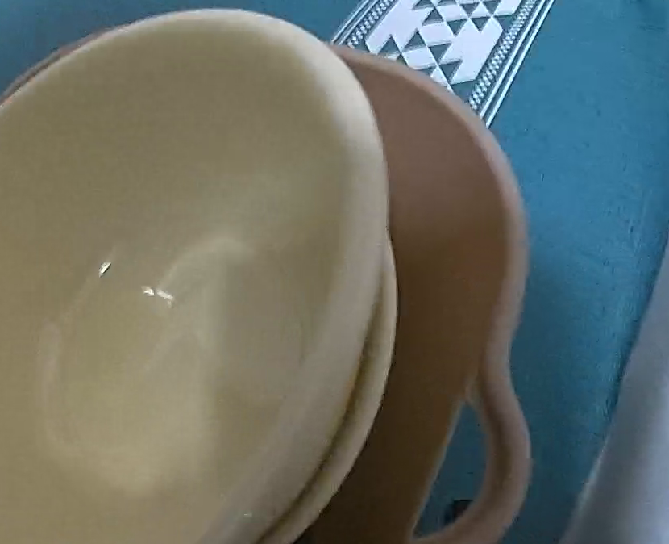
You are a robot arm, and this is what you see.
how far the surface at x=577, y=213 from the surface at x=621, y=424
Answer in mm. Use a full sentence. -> The surface at x=577, y=213 and the surface at x=621, y=424 are 74mm apart.
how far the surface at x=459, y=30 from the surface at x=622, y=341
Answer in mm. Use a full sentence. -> The surface at x=459, y=30 and the surface at x=622, y=341 are 144mm apart.
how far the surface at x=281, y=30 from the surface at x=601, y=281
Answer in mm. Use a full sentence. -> The surface at x=281, y=30 and the surface at x=601, y=281 are 128mm apart.
